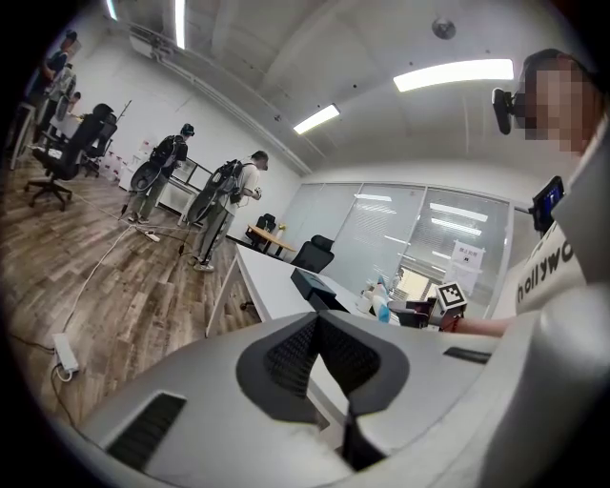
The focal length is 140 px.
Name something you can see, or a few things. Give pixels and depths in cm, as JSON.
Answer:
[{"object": "box", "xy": [317, 290], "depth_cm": 59.7}]

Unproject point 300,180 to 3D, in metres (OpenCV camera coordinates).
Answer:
(-0.384, -1.811, 4.277)

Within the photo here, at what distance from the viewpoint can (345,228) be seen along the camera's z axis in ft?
7.649

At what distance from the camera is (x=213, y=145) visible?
2.638 meters

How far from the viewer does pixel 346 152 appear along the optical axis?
3311 mm

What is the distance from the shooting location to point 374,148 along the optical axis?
2.679m

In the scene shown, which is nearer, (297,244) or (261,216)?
(297,244)

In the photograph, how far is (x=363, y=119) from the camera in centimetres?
235.2

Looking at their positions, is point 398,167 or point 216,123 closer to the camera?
point 398,167

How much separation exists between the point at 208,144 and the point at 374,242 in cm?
404.0

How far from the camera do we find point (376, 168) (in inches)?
94.63

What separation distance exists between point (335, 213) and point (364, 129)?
6.608 feet

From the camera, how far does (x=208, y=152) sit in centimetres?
261.9

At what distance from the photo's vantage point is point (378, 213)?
2016mm

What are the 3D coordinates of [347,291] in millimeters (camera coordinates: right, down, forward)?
(302, 463, 1206)

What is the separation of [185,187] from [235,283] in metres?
2.180

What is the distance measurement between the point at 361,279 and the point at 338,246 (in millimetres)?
677

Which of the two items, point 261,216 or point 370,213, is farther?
point 261,216
